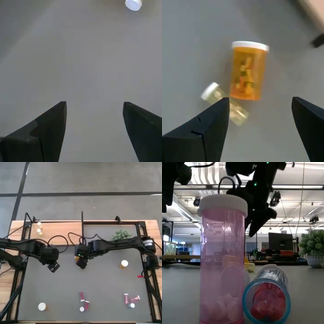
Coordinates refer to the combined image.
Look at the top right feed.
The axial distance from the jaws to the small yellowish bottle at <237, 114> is 7.6 centimeters.
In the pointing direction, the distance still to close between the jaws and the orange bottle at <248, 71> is 8.2 centimeters.
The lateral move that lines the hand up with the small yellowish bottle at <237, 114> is 2.9 centimeters left.
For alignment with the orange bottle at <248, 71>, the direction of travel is left.
